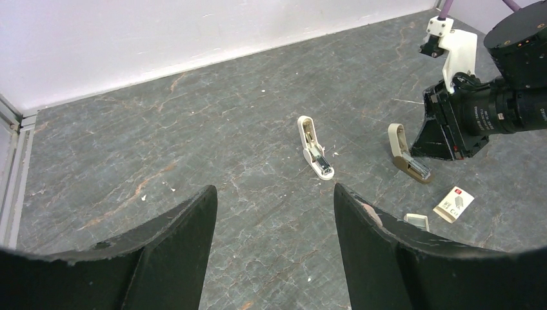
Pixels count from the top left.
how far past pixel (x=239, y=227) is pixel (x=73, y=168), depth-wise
About 7.7 centimetres.

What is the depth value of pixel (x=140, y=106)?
I'd say 59.0 centimetres.

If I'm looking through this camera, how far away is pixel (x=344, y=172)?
Somewhere near 47.2 centimetres.

